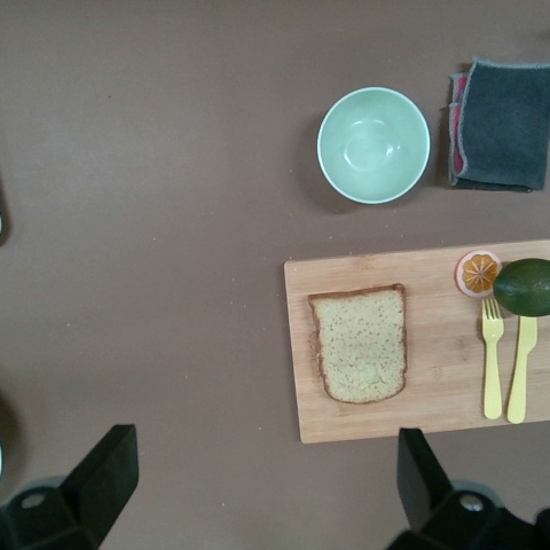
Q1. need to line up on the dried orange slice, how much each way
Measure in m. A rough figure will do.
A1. 0.22 right and 0.03 up

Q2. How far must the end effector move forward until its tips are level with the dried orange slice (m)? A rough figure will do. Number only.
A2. 0.37

